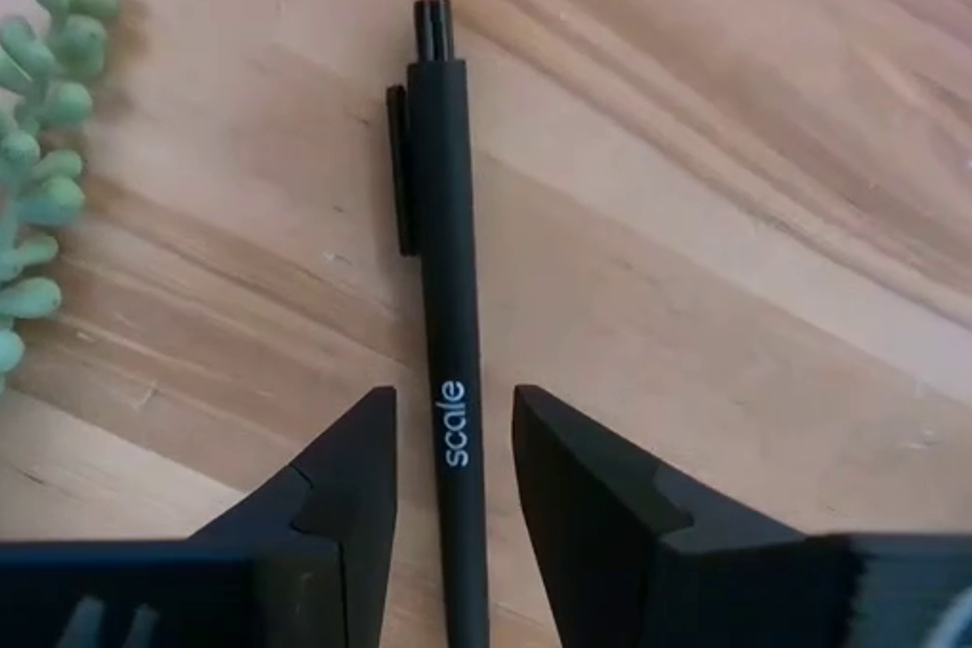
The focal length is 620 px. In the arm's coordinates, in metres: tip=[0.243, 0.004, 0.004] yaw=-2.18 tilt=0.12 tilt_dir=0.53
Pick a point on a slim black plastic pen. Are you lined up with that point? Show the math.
Slim black plastic pen: at (445, 286)
Going straight down, the gripper lands at: (465, 392)
Offset right in the image: about -0.004 m
Offset up in the image: about 0.020 m
Image right, in the arm's axes = (cos(yaw), sin(yaw)) = (cos(-2.18), sin(-2.18)) = (-0.572, -0.820)
Image up, in the arm's axes = (-sin(yaw), cos(yaw)) = (0.820, -0.572)
Move = offset right * image right + offset up * image up = -0.004 * (-0.572, -0.820) + 0.020 * (0.820, -0.572) = (0.019, -0.008) m
Goal = tip + move = (0.243, 0.004) + (0.019, -0.008) = (0.262, -0.004) m
Distance to move = sqrt(0.019^2 + (-0.008)^2) = 0.021 m
Lined up (within 0.02 m)? 0.021 >= 0.02, so no
